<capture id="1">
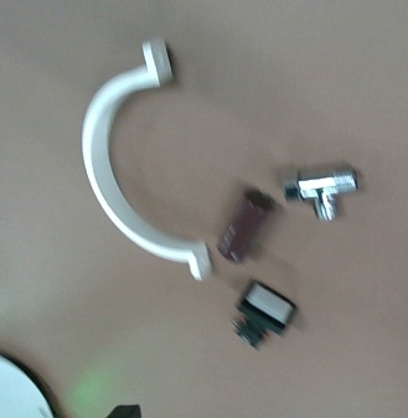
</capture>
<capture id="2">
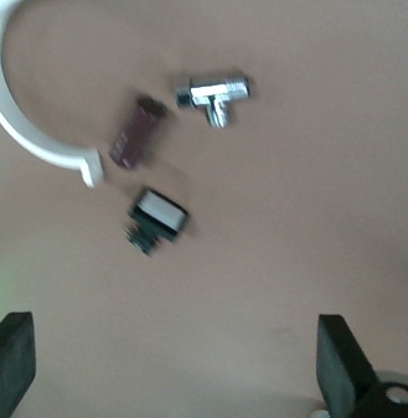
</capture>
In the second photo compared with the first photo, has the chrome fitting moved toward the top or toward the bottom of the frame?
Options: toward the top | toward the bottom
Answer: toward the top
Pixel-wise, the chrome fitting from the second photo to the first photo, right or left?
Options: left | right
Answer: right
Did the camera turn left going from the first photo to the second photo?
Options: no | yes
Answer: no
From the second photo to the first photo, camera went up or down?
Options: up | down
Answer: up
